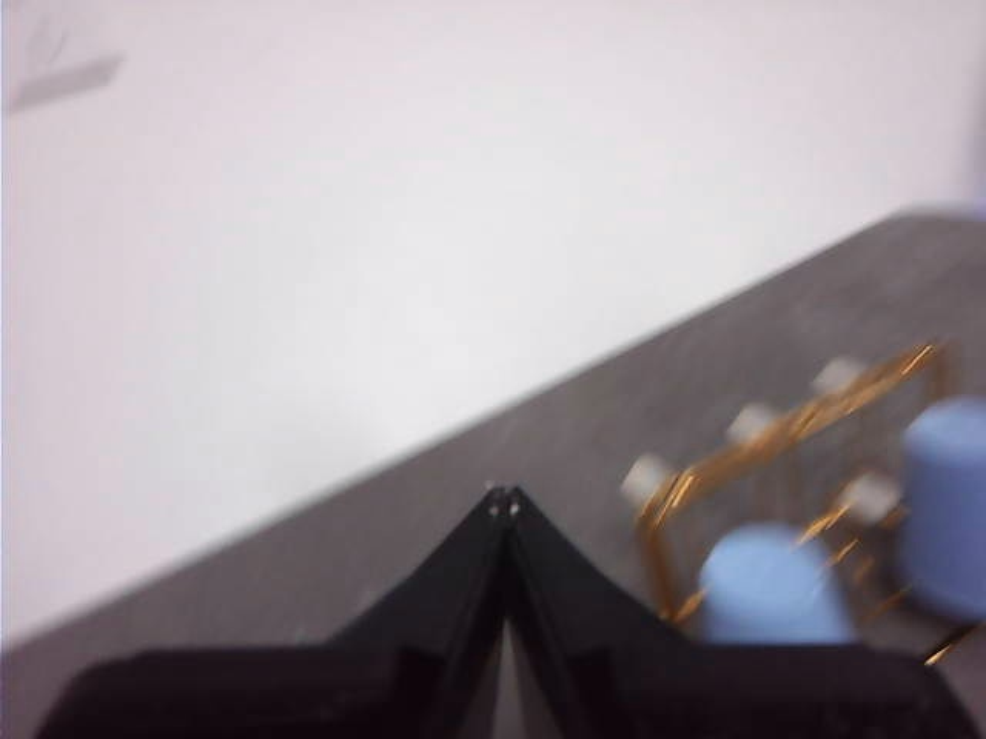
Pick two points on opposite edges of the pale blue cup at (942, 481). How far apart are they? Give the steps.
Physical size ≈ 13.3 cm
Edges: (942, 402), (942, 611)
Apparent size = 611 − 402 = 209 px
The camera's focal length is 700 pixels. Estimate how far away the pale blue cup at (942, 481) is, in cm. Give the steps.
Depth = focal length × physical size / apparent size = 700 × 13.3 / 209 = 44.5 cm
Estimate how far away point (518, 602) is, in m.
0.104
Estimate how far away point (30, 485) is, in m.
0.675
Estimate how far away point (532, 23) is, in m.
0.728
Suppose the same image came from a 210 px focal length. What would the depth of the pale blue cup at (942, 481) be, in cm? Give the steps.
Depth = focal length × physical size / apparent size = 210 × 13.3 / 209 = 13.4 cm
